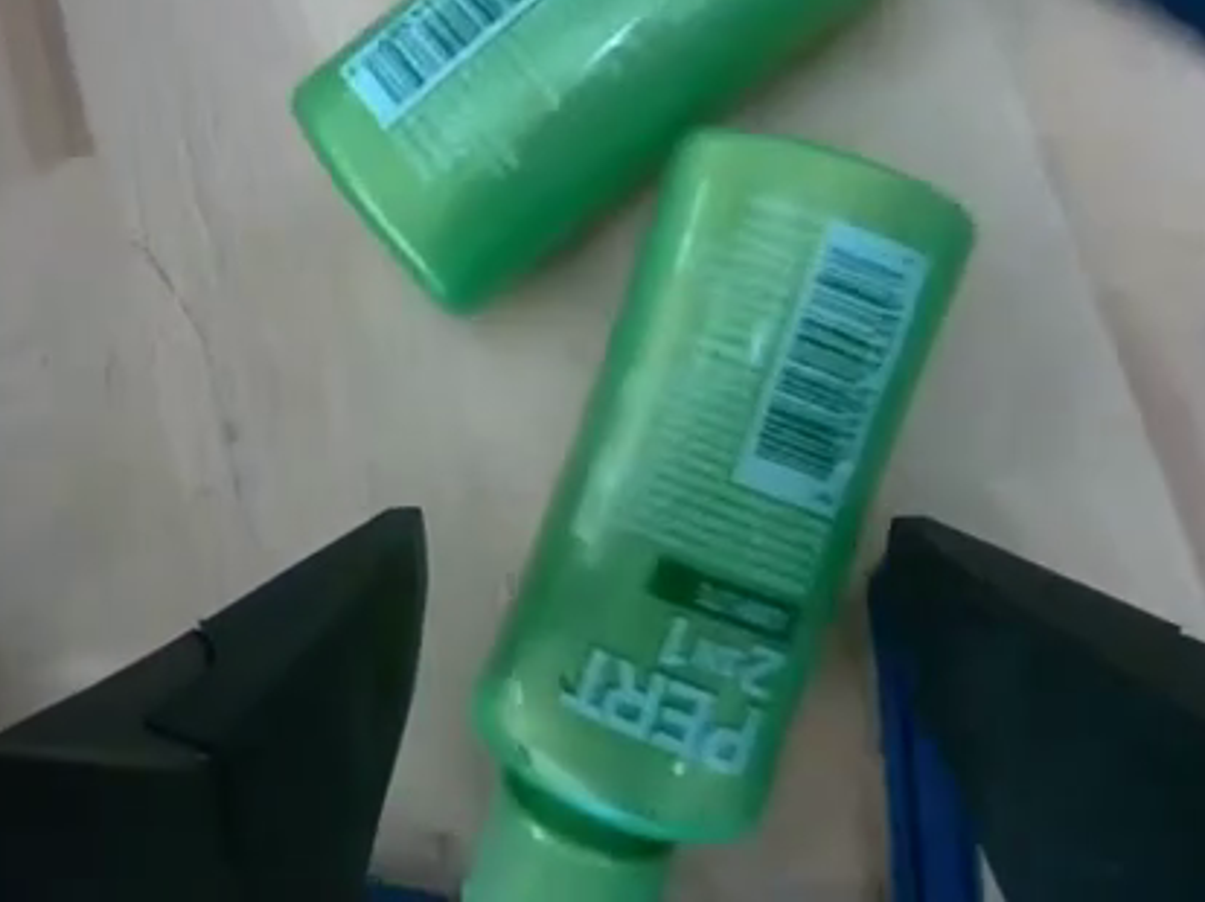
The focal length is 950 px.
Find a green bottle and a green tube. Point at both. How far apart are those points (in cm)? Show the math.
Green bottle: at (502, 106), depth: about 11.3 cm
Green tube: at (807, 248), depth: about 10.2 cm
Offset in the image plane: about 3.9 cm
Depth offset = 11.3 - 10.2 = 1.1 cm
Distance = sqrt(offset in the image plane^2 + depth offset^2) = sqrt(3.9^2 + 1.1^2) = 4.1 cm
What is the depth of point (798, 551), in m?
0.101
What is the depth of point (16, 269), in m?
0.152
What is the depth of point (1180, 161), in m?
0.129
